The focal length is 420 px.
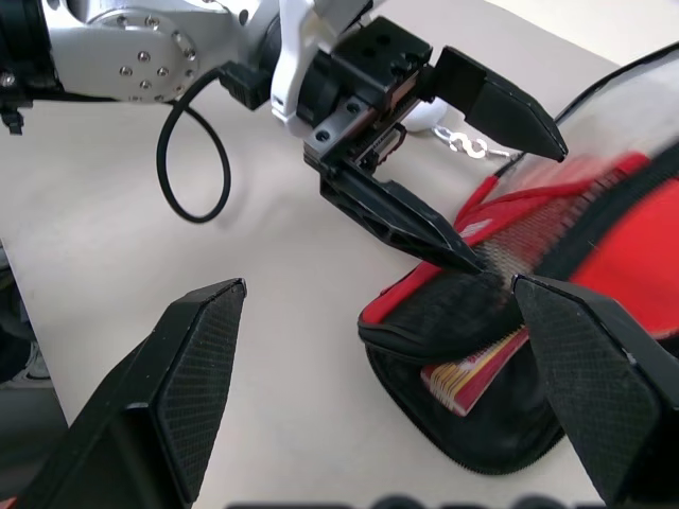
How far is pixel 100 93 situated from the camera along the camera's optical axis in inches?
8.15

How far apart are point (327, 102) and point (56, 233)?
0.795 feet

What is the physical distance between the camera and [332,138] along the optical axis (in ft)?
0.561

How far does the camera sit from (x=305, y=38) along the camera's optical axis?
0.170m

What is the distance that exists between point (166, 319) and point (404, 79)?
6.04 inches

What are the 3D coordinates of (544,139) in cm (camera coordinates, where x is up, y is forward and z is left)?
(5.1, 18.3, -9.2)

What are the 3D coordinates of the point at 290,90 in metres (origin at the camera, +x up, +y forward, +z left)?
(0.073, 0.186, 0.020)

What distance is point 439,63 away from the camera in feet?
0.658

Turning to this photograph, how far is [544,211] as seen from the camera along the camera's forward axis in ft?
0.625

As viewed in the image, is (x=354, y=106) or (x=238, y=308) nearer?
(x=238, y=308)

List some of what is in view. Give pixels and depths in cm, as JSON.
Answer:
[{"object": "white charm", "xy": [466, 144], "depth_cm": 35.5}, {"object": "paddle", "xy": [472, 380], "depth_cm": 20.7}]

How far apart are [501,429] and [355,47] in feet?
0.682

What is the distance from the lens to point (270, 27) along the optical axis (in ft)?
0.647

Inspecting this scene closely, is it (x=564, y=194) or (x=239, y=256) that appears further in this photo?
(x=239, y=256)

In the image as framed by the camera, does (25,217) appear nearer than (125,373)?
No

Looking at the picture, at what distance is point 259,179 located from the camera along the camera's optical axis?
0.333 metres

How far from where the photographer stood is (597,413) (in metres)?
0.071

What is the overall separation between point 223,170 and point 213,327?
0.859 ft
